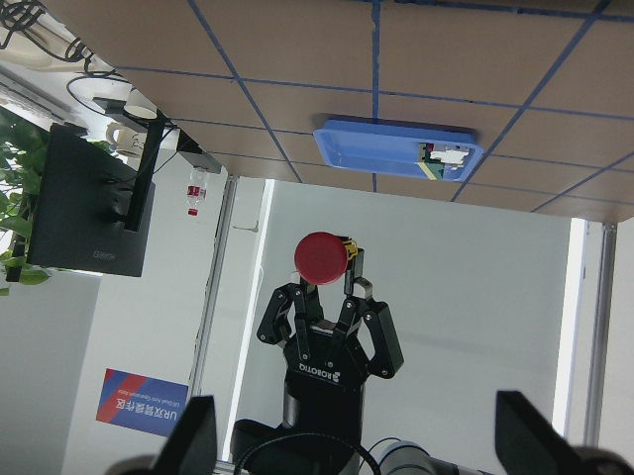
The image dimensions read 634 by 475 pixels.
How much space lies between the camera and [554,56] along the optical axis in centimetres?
58.9

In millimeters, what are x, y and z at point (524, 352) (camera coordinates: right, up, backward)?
(1094, -615, -2451)

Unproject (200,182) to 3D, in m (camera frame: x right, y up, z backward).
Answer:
(-0.400, 0.186, -1.557)

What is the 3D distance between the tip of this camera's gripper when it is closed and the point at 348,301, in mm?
261

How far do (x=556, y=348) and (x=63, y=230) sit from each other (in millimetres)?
2371

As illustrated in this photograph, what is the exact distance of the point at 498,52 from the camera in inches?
23.66

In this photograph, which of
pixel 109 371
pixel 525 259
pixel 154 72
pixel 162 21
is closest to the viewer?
pixel 162 21

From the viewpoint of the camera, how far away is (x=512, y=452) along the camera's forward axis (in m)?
0.132

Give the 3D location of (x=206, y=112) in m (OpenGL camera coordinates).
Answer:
(-0.242, 0.270, -0.991)

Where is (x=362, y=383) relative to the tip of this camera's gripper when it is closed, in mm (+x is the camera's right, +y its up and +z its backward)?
(27, -73, -252)

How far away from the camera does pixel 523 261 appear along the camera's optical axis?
8.202ft

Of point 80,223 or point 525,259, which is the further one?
point 525,259

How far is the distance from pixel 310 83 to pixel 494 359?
2148 millimetres

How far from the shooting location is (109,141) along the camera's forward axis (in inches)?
57.06

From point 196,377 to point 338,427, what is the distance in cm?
120.9

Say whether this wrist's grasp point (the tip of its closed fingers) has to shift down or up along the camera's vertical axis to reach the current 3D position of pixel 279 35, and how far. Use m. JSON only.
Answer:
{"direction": "up", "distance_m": 0.339}

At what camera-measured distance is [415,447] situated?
60.1cm

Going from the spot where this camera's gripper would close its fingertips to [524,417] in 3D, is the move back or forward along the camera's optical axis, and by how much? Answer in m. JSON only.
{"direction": "back", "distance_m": 0.034}

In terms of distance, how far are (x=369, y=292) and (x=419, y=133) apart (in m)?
0.553

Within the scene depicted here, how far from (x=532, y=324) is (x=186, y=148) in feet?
6.620

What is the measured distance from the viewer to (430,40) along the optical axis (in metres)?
0.595

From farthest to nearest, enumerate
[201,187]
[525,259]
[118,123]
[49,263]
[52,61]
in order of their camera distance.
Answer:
[525,259]
[201,187]
[118,123]
[49,263]
[52,61]

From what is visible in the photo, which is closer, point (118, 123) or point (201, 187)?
point (118, 123)

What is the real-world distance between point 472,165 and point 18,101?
4.005 ft

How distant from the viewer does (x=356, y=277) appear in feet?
1.343

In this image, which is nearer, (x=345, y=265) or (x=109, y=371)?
(x=345, y=265)

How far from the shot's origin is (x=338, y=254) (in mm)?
345
